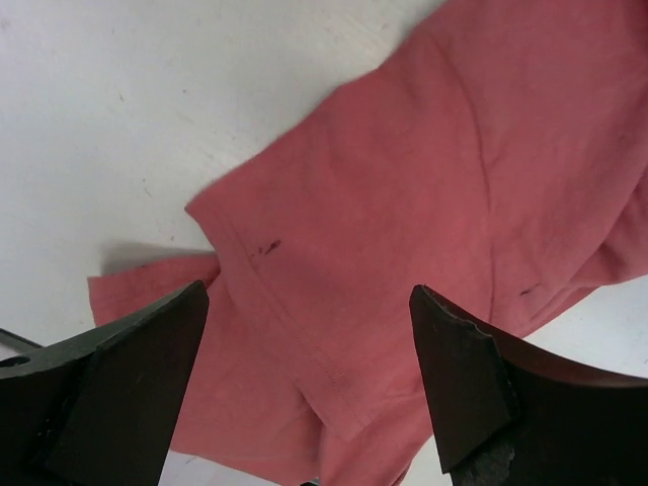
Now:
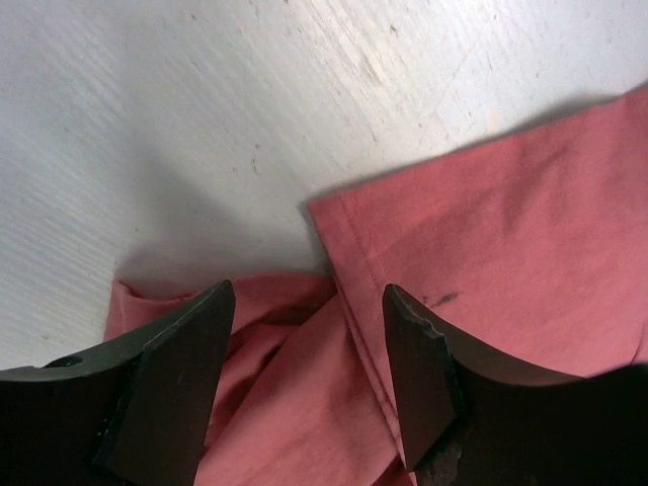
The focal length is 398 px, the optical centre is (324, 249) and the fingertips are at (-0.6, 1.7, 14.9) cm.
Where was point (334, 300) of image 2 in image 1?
[221, 270]
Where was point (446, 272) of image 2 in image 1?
[270, 227]
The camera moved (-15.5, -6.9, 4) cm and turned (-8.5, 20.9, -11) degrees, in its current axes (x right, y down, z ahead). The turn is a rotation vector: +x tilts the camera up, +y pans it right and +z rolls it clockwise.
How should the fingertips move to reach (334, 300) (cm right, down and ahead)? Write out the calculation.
In image 1: (221, 270)
Lens distortion: small
Corrected for the turn = (221, 270) rotated by (8.5, -20.9, 11) degrees = (44, 169)
Shift in x = 44 - 334 = -290 px
Pixels from centre = 44 - 324 = -280 px
Depth = (focal length × move right - pixels from centre × move ahead) / shift = (398 × (-15.5) - (-280) × 4) / (-290) = (-6169 - (-1120)) / (-290) = -5049 / (-290) = 17.4 cm
Right of the camera = (x - centre x) × depth / focal length = (334 - 324) × 17.4 / 398 = 0.4 cm
Down from the camera = (y - centre y) × depth / focal length = (300 - 249) × 17.4 / 398 = 2.2 cm
From the fingertips = (right, down, depth) - fingertips = (0.4, 2.2, 17.4) - (-0.6, 1.7, 14.9) = (1.0, 0.5, 2.5) cm
Is that point where the fingertips would close? no
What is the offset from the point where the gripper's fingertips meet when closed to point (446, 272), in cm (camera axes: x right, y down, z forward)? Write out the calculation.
In image 1: (270, 227)
Lens distortion: small
Corrected for the turn = (270, 227) rotated by (8.5, -20.9, 11) degrees = (117, 133)
Shift in x = 117 - 446 = -329 px
Pixels from centre = 117 - 324 = -207 px
Depth = (focal length × move right - pixels from centre × move ahead) / shift = (398 × (-15.5) - (-207) × 4) / (-329) = (-6169 - (-828)) / (-329) = -5341 / (-329) = 16.2 cm
Right of the camera = (x - centre x) × depth / focal length = (446 - 324) × 16.2 / 398 = 5.0 cm
Down from the camera = (y - centre y) × depth / focal length = (272 - 249) × 16.2 / 398 = 0.9 cm
From the fingertips = (right, down, depth) - fingertips = (5.0, 0.9, 16.2) - (-0.6, 1.7, 14.9) = (5.6, -0.8, 1.3) cm
Is that point where the fingertips would close? no
